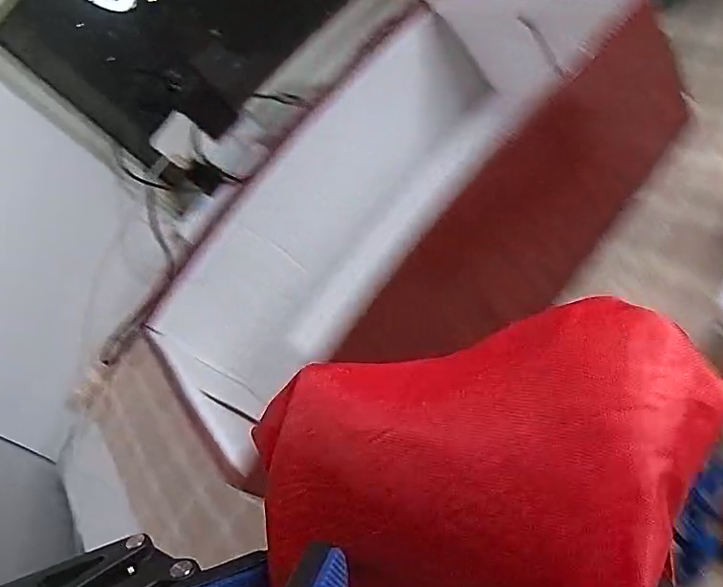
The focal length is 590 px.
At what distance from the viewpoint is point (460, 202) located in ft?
0.77

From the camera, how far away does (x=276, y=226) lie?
14.69 inches

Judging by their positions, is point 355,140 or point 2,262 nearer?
point 355,140

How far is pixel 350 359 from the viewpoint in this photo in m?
0.23

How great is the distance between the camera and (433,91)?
41.2cm

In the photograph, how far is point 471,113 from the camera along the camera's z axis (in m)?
0.44

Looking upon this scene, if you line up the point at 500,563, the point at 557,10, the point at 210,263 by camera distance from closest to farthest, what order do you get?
the point at 500,563 → the point at 557,10 → the point at 210,263

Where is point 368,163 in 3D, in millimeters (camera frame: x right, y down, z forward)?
(3, -89, 400)

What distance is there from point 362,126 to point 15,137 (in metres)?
0.35

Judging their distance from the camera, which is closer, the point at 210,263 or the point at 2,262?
the point at 210,263

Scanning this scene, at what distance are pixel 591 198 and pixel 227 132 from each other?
399 mm

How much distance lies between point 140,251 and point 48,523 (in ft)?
0.98

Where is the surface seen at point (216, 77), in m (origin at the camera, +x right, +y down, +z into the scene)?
(-0.177, -0.257, 0.657)

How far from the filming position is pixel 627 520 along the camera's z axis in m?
0.08

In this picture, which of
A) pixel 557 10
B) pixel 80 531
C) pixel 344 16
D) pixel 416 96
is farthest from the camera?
pixel 344 16

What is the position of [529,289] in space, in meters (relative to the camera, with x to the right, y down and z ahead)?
(0.079, -0.003, 0.275)

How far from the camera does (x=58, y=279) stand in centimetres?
54.7

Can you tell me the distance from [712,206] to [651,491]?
0.25m

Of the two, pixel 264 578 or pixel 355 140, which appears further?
pixel 355 140

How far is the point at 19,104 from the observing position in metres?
0.48

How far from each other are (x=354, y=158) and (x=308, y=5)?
1.357 feet

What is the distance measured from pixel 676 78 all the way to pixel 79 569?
34.2 cm

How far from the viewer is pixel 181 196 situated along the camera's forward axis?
0.60 meters
